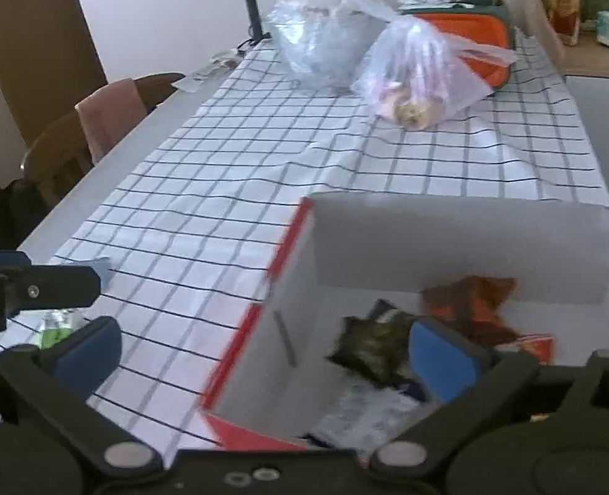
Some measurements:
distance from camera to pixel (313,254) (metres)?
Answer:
0.409 m.
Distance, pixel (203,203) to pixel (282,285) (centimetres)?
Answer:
29.5 cm.
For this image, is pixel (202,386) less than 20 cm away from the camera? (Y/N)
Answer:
N.
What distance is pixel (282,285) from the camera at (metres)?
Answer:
0.341 m.
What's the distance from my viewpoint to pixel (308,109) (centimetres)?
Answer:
75.7 cm.
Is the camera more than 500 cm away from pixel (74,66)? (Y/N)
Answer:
N.
